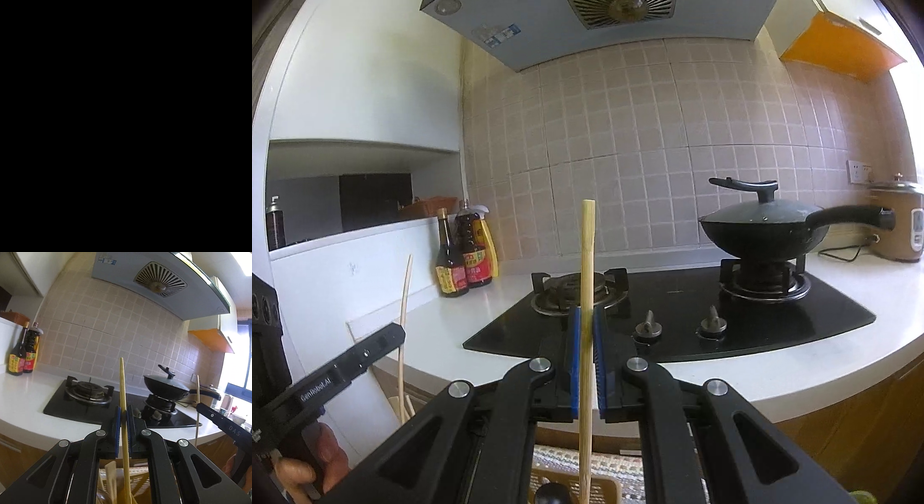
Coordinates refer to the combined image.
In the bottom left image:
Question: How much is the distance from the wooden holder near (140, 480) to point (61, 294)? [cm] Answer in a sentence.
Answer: The distance is about 99.7 cm.

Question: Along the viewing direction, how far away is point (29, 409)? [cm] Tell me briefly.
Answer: Looks like 23.8 cm.

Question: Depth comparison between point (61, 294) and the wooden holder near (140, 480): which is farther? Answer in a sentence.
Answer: I think point (61, 294).

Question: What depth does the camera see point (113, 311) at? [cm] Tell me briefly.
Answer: Maybe 74.2 cm.

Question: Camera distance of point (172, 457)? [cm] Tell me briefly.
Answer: 6.3 cm.

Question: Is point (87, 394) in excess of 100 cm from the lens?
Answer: No.

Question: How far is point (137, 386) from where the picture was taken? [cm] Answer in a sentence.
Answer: Its depth is about 91.5 cm.

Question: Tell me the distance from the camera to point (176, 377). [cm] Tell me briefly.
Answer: Approximately 103.1 cm.

